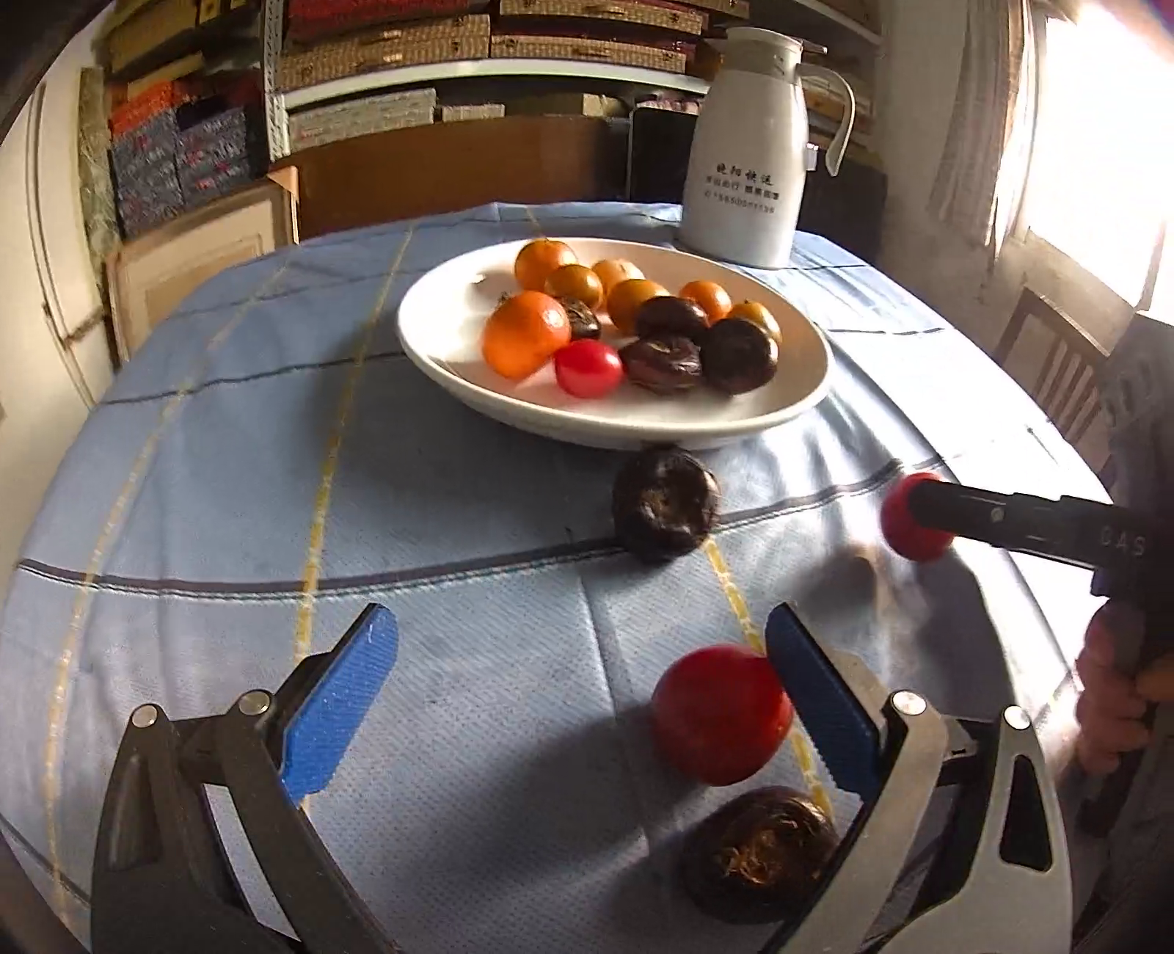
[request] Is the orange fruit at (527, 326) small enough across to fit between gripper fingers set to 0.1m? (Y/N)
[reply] Y.
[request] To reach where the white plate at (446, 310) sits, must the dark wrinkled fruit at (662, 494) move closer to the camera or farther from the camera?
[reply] Farther.
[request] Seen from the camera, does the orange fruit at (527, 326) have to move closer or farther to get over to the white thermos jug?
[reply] Farther.
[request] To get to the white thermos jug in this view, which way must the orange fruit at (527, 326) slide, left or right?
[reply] Right.
